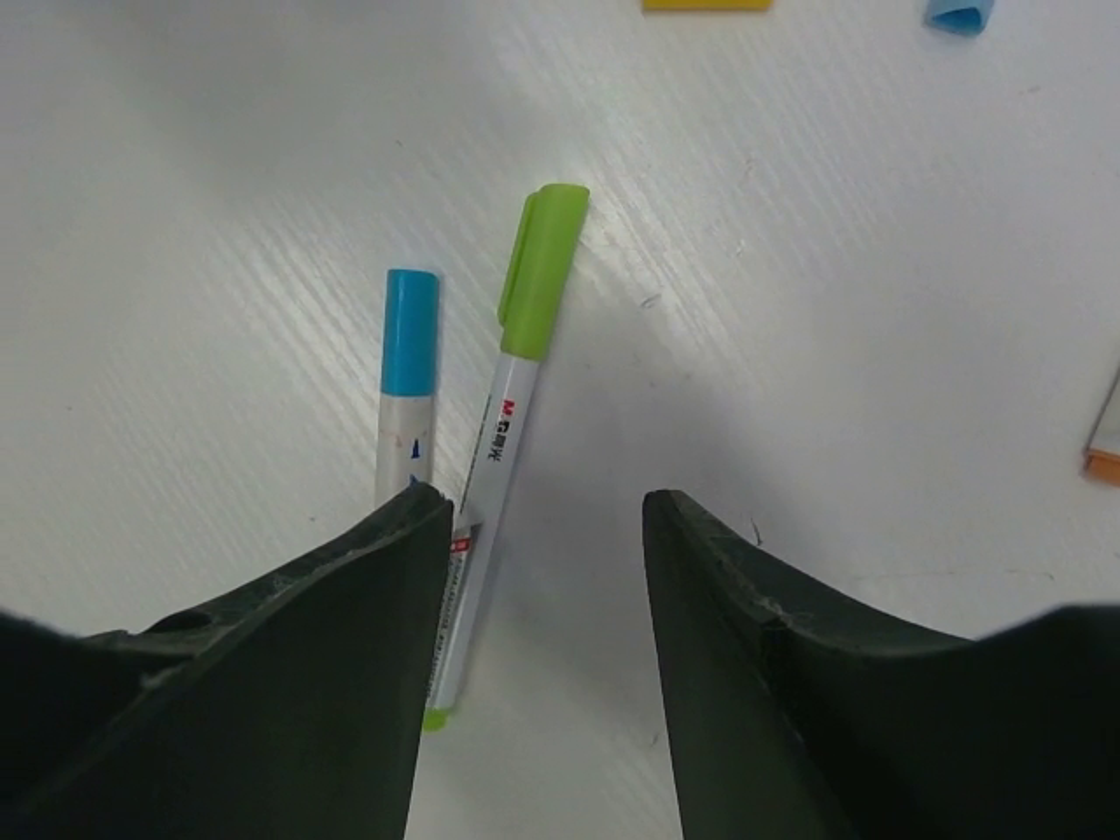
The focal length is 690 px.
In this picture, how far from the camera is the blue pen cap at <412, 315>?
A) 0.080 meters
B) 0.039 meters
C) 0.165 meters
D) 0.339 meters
C
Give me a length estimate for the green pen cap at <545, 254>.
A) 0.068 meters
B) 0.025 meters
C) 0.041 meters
C
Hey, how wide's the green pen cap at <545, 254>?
0.015 meters
